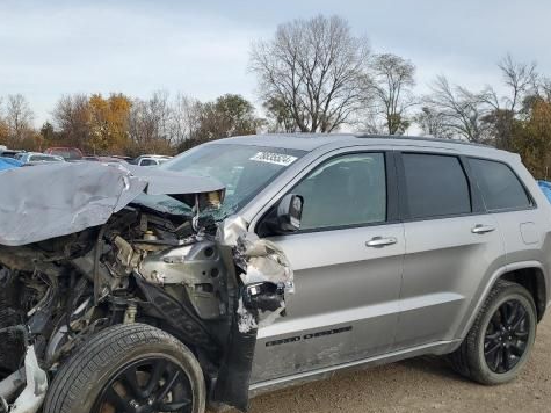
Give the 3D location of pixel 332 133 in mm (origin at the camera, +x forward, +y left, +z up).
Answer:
(3963, -402, 516)

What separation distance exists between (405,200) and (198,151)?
5.26 ft

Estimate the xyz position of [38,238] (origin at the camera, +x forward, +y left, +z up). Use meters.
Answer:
(2.52, 1.13, -0.15)

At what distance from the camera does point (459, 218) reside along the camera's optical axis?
4.02m

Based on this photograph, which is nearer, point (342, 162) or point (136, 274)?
point (136, 274)

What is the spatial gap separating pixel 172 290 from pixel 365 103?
56.6 m

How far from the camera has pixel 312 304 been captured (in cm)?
316

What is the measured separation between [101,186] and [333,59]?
183ft

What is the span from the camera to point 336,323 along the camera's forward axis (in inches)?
129

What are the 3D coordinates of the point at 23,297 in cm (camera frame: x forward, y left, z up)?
(300, 144, -52)

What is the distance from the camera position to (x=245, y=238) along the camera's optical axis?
278 cm

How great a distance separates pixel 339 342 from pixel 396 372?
144cm

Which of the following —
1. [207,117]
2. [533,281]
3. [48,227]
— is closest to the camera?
[48,227]

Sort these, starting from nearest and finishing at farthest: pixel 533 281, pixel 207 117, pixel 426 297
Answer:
1. pixel 426 297
2. pixel 533 281
3. pixel 207 117

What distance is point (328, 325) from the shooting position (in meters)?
3.25

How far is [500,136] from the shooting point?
141ft

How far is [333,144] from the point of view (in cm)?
355

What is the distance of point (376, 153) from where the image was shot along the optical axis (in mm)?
3737

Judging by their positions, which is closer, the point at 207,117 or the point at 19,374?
the point at 19,374

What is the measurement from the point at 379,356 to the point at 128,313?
5.70ft

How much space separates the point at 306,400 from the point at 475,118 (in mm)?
44667

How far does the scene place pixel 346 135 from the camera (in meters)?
3.92
